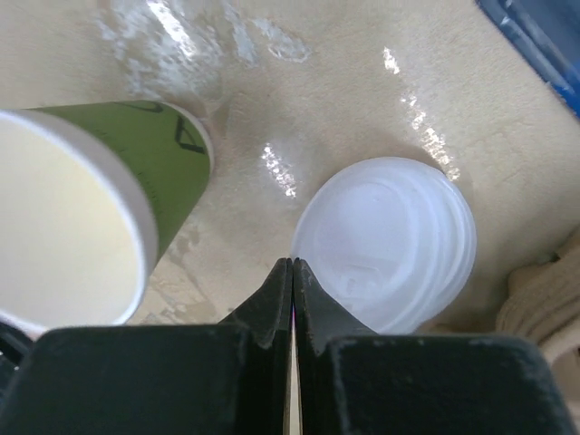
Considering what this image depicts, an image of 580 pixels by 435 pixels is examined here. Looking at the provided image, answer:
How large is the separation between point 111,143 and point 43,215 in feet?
0.254

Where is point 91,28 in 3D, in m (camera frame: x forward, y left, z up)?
(0.191, 0.112, 0.106)

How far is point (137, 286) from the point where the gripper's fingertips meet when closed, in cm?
6.0

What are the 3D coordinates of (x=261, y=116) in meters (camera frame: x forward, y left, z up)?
(0.200, 0.020, 0.060)

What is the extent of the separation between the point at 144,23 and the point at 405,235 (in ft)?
0.580

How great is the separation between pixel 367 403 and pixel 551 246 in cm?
23.3

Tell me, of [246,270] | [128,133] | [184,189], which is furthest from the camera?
[246,270]

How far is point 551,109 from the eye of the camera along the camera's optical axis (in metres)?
0.179

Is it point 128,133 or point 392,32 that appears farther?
point 392,32

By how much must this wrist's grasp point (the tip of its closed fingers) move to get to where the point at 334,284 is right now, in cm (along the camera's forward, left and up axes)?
(4.5, -2.2, -1.5)

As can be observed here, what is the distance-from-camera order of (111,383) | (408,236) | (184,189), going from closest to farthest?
(111,383)
(184,189)
(408,236)

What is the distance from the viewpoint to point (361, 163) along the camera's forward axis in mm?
197

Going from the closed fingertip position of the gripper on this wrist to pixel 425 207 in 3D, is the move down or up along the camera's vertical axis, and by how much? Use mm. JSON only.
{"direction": "up", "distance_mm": 26}

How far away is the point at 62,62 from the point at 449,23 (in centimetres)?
21.1

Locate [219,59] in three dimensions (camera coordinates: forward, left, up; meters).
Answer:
(0.190, 0.041, 0.088)

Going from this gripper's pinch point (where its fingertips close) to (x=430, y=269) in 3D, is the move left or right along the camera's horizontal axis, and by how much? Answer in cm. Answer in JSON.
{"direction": "right", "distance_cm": 7.1}

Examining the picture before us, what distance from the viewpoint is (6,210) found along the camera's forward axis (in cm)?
15.3

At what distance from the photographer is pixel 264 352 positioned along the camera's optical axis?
0.143ft

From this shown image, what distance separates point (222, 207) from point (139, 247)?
0.383ft

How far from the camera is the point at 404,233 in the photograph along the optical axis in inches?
7.20

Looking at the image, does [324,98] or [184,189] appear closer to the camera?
[184,189]

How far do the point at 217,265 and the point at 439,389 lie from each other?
23.2 centimetres

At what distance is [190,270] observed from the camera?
10.10 inches

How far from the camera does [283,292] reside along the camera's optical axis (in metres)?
0.103

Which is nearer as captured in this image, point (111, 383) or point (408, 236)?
point (111, 383)

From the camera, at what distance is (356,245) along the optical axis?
187mm

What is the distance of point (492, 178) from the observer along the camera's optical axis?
0.198 meters
